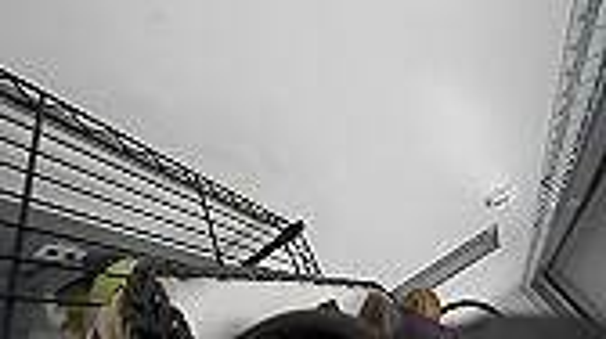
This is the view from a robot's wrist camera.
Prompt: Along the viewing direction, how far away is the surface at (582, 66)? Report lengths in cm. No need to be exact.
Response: 76 centimetres

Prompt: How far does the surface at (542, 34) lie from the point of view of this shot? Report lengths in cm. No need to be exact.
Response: 69 centimetres

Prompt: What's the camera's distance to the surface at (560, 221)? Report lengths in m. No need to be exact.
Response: 1.58 metres

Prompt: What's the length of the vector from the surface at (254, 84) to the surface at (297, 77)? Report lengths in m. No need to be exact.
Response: 0.07 metres

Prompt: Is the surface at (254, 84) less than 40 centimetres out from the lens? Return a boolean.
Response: False

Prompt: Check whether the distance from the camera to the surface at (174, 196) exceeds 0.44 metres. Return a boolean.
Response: True

